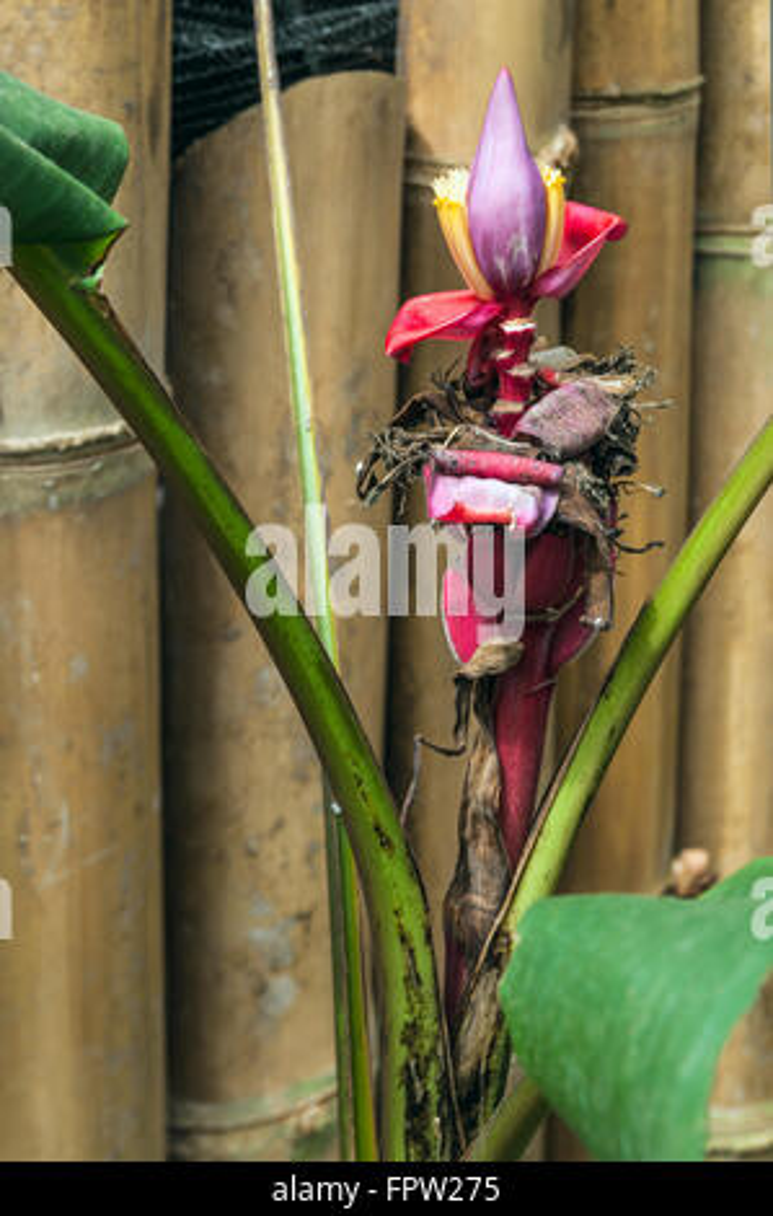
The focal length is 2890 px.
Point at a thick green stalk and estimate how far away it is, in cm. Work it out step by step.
Pixel: (308, 689)
Opposite edges: (45, 247), (440, 1155)
Size in the image = sqrt((440 - 45)^2 + (1155 - 247)^2) = 990 px
Actual size ≈ 49.7 cm
Depth = focal length * actual size / size in the image = 2890 * 49.7 / 990 = 145.1 cm
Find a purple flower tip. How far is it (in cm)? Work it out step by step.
Pixel: (505, 197)
Opposite edges: (502, 68), (510, 296)
Size in the image = sqrt((510 - 502)^2 + (296 - 68)^2) = 228 px
Actual size ≈ 11.2 cm
Depth = focal length * actual size / size in the image = 2890 * 11.2 / 228 = 142.0 cm
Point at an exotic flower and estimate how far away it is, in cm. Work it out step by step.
Pixel: (502, 252)
Opposite edges: (474, 379), (510, 76)
Size in the image = sqrt((510 - 474)^2 + (379 - 76)^2) = 305 px
Actual size ≈ 15.1 cm
Depth = focal length * actual size / size in the image = 2890 * 15.1 / 305 = 143.1 cm
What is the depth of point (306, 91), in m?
2.13
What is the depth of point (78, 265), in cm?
139.7
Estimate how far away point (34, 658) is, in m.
2.04
